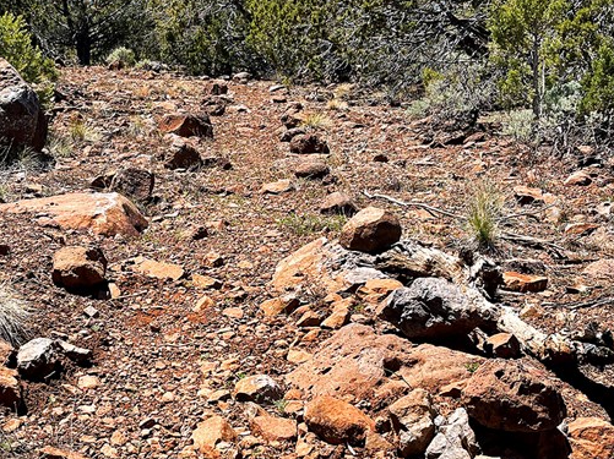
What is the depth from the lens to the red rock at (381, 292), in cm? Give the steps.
Opposite edges: (365, 302), (396, 279)
True size across the view ≈ 22.8 cm
Size in the image = √((396 − 365)² + (302 − 279)²) = 39 px
Focal length ≈ 670 px
Distance = focal length × true size / size in the image = 670 × 22.8 / 39 = 391.7 cm
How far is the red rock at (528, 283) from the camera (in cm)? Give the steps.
Opposite edges: (502, 279), (547, 286)
True size across the view ≈ 28.0 cm
Size in the image = √((547 − 502)² + (286 − 279)²) = 46 px
Distance = focal length × true size / size in the image = 670 × 28.0 / 46 = 407.8 cm
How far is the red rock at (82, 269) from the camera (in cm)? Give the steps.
Opposite edges: (51, 269), (106, 269)
True size across the view ≈ 34.6 cm
Size in the image = 106 − 51 = 55 px
Distance = focal length × true size / size in the image = 670 × 34.6 / 55 = 421.5 cm
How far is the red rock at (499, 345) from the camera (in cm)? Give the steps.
Opposite edges: (483, 345), (520, 345)
True size across the view ≈ 17.7 cm
Size in the image = 520 − 483 = 37 px
Distance = focal length × true size / size in the image = 670 × 17.7 / 37 = 320.5 cm
